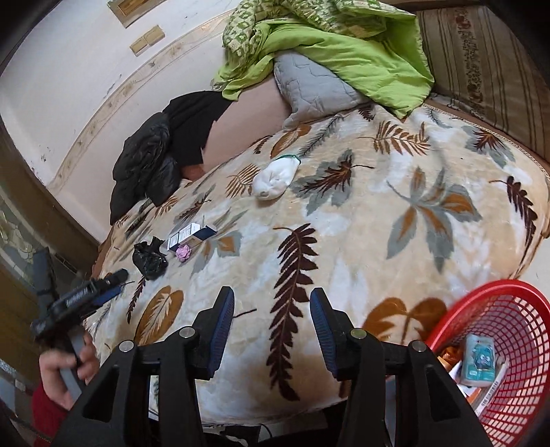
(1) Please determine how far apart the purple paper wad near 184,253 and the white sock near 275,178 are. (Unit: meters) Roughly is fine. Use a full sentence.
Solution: The white sock near 275,178 lies at a distance from the purple paper wad near 184,253 of about 0.22 meters.
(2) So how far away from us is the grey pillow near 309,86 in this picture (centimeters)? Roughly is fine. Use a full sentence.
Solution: The grey pillow near 309,86 lies at roughly 48 centimeters from the camera.
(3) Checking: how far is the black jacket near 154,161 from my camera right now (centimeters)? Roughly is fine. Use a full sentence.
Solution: The z-distance from the camera to the black jacket near 154,161 is 65 centimeters.
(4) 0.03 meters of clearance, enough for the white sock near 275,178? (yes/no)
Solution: No.
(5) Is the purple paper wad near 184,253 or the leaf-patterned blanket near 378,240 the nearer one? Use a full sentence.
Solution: Of the purple paper wad near 184,253 and the leaf-patterned blanket near 378,240, the camera is closer to the leaf-patterned blanket.
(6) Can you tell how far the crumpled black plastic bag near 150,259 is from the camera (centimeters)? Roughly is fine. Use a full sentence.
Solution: The crumpled black plastic bag near 150,259 sits 40 centimeters from the camera.
